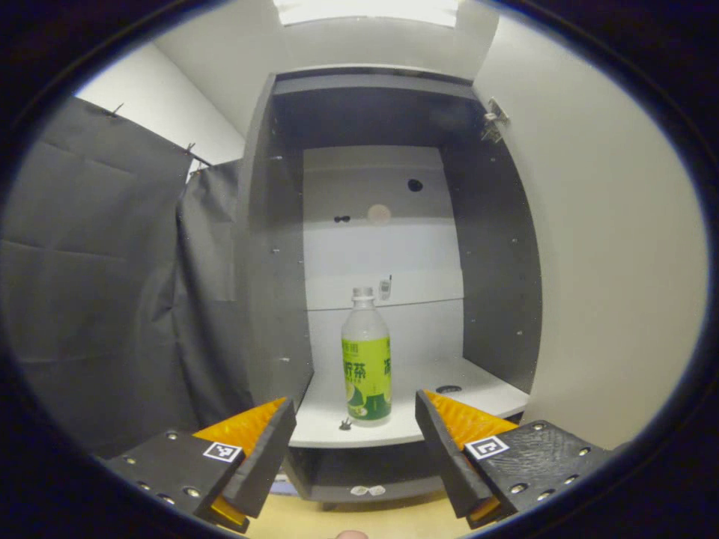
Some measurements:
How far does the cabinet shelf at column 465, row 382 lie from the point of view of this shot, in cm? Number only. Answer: 36.7
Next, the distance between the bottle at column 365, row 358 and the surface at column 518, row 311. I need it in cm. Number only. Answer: 25.0
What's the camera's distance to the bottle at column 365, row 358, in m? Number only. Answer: 0.268
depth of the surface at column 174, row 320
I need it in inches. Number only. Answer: 29.0
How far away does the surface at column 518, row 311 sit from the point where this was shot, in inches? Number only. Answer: 12.2
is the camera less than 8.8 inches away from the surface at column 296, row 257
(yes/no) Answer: no
